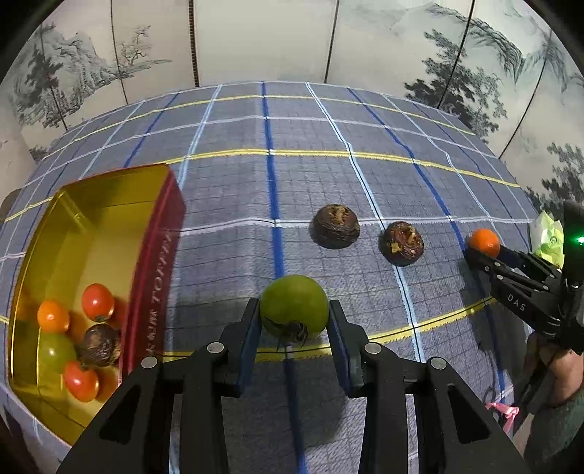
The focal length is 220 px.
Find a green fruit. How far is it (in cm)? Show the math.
Position in the image: (295, 303)
Edge pixels: (265, 326), (324, 291)
Apparent span = sqrt((324 - 265)**2 + (326 - 291)**2) = 69 px
True span ~ 3.4 cm
Depth = focal length * true span / apparent span = 220 * 3.4 / 69 = 10.8 cm
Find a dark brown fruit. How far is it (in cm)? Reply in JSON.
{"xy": [400, 242], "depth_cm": 17.3}
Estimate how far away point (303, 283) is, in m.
0.108
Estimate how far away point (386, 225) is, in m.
0.208
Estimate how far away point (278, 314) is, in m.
0.100
